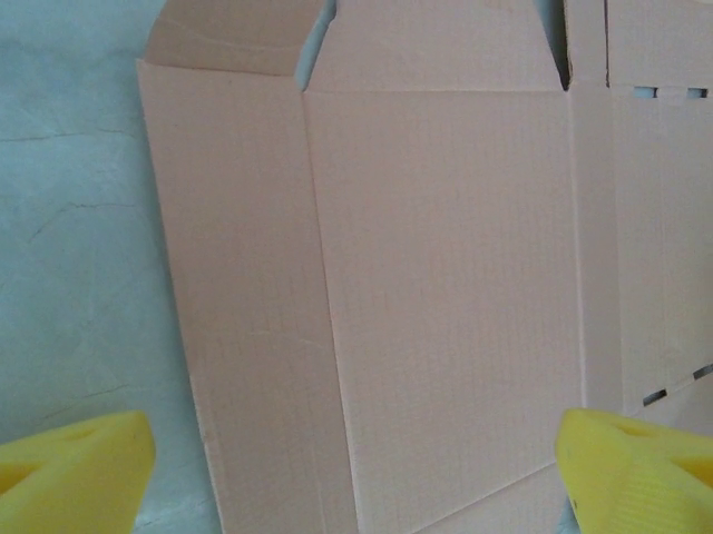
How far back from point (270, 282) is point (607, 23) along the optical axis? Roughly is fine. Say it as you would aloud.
Sixty-five millimetres
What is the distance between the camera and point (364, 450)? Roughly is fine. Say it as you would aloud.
One hundred thirty-four millimetres
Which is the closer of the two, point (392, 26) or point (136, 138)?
Point (136, 138)
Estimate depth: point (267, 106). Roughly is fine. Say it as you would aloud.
One hundred eleven millimetres
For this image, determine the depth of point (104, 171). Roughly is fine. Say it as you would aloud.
Ninety-five millimetres
